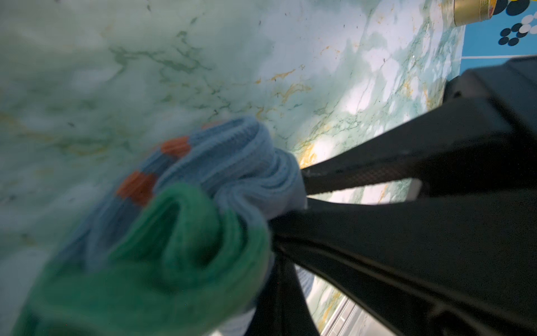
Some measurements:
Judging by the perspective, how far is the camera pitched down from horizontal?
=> Roughly 50 degrees
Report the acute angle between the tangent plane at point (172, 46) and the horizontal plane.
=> Roughly 0 degrees
